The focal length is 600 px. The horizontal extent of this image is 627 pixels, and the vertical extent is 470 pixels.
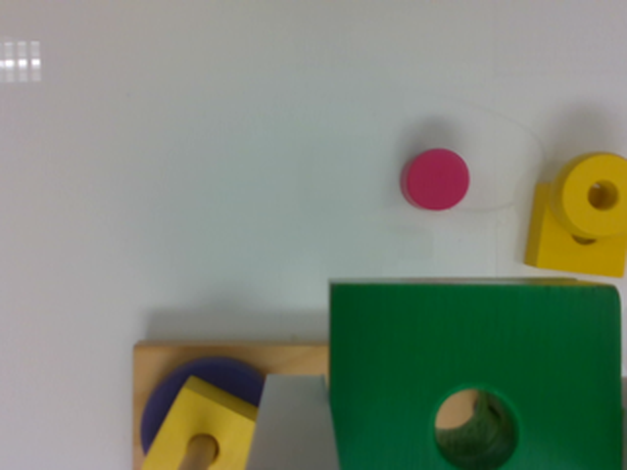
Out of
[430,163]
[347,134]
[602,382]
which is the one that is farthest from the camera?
[347,134]

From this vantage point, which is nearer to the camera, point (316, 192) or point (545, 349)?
point (545, 349)

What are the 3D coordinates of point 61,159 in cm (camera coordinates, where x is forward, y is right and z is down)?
(35.5, -14.8, -4.4)

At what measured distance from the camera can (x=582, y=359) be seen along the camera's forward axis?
107 mm

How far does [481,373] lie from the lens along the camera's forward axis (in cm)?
10.6

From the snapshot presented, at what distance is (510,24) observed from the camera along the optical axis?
35.0 cm

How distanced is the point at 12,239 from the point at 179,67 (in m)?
0.141

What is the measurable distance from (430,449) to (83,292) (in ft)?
0.981

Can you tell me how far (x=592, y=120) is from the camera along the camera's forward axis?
35.5 cm

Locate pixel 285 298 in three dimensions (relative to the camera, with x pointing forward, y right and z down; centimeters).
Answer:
(36.1, -1.8, 3.9)

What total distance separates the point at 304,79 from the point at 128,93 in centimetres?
10.3

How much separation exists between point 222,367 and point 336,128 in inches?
5.95

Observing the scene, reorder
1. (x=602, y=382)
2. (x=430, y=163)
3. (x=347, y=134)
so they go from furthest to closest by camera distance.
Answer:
(x=347, y=134) → (x=430, y=163) → (x=602, y=382)

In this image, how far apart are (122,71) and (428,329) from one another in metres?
0.299

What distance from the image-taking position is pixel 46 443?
36.4cm

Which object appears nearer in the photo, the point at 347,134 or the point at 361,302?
the point at 361,302

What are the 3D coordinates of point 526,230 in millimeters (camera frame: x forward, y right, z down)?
(359, 126, -2)

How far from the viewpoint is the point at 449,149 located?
0.355m

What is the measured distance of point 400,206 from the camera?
1.174ft

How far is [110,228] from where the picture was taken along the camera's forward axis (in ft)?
1.172

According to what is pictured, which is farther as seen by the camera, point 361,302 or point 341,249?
point 341,249

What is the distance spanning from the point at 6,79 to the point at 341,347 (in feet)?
1.065

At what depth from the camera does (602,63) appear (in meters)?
0.352
